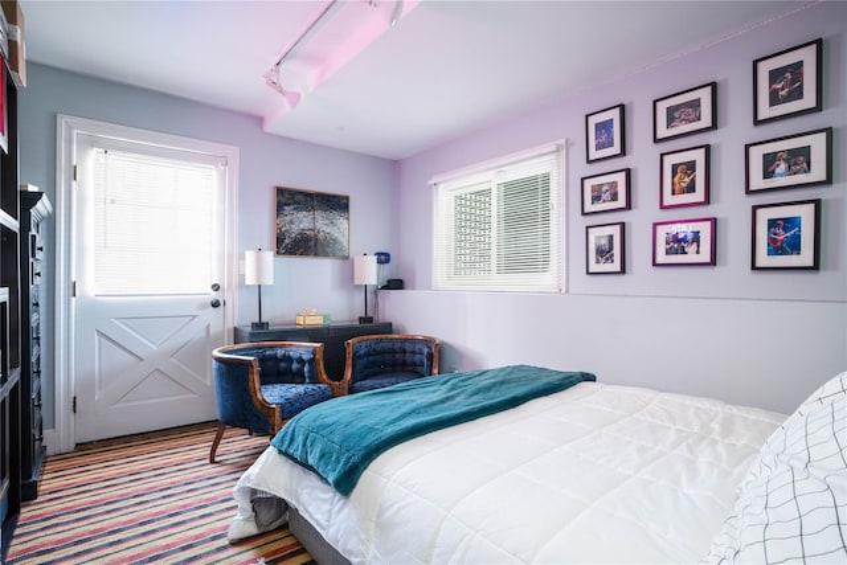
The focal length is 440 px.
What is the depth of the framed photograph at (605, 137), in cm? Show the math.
Edge pixels: (605, 108), (605, 160)
Physical size ≈ 34.9 cm
Size in pixels = 160 - 108 = 52 px
Distance = focal length · physical size / size in pixels = 440 · 34.9 / 52 = 295.3 cm
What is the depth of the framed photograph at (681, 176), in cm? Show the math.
Edge pixels: (685, 148), (685, 207)
Physical size ≈ 34.3 cm
Size in pixels = 207 - 148 = 59 px
Distance = focal length · physical size / size in pixels = 440 · 34.3 / 59 = 255.8 cm
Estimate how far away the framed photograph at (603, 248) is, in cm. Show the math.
Edge pixels: (605, 223), (605, 274)
Physical size ≈ 34.4 cm
Size in pixels = 274 - 223 = 51 px
Distance = focal length · physical size / size in pixels = 440 · 34.4 / 51 = 296.8 cm
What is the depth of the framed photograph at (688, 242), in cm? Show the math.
Edge pixels: (652, 242), (716, 242)
Physical size ≈ 37.7 cm
Size in pixels = 716 - 652 = 64 px
Distance = focal length · physical size / size in pixels = 440 · 37.7 / 64 = 259.2 cm
